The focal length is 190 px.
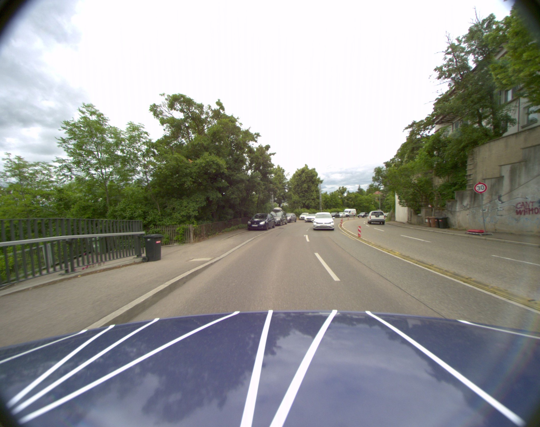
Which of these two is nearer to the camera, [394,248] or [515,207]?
[394,248]

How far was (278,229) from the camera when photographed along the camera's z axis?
733 inches

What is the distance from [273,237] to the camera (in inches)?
522

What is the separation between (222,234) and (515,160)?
62.8ft

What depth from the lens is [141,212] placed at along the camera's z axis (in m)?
9.86

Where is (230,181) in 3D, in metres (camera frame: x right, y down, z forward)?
(-2.97, -2.48, 13.89)

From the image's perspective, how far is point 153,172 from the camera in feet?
32.5

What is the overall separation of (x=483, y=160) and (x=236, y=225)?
19162 millimetres

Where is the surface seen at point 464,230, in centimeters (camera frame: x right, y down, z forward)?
(1344, 106, 1320)

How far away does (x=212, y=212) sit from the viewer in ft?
42.6

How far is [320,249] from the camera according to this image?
8.90 m

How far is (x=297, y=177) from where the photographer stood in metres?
50.1

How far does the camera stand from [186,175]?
409 inches

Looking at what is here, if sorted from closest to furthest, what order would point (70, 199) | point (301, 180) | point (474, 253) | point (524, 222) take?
point (474, 253)
point (524, 222)
point (70, 199)
point (301, 180)

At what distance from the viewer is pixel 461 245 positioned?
942 centimetres

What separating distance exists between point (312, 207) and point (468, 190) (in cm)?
3588

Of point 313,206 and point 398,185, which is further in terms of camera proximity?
point 313,206

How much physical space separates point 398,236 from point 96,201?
62.5 feet

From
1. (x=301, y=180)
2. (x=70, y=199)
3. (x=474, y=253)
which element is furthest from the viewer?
(x=301, y=180)

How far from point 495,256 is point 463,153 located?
40.4 feet

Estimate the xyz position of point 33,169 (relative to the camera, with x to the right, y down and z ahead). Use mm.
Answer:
(-13852, -2700, 11034)

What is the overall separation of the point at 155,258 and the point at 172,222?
14.9ft
